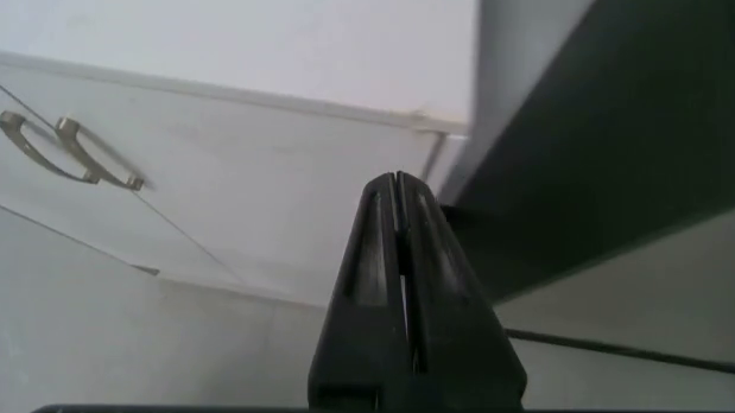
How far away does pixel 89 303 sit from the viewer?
3.151ft

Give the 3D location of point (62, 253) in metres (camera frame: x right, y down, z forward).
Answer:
(-0.795, 0.122, 1.001)

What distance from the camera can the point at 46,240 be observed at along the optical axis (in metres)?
1.01

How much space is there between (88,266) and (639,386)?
1449 millimetres

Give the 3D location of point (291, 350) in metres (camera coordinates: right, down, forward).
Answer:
(-0.187, 0.352, 0.946)

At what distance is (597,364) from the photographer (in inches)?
39.21

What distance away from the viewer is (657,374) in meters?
1.00

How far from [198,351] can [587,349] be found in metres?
0.99

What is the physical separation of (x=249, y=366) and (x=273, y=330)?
0.10m

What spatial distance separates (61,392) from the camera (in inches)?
35.67

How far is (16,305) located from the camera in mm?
954

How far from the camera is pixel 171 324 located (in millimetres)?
953

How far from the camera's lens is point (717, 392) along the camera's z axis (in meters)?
1.03

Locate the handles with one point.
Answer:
(70, 145)

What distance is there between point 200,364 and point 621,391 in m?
1.06
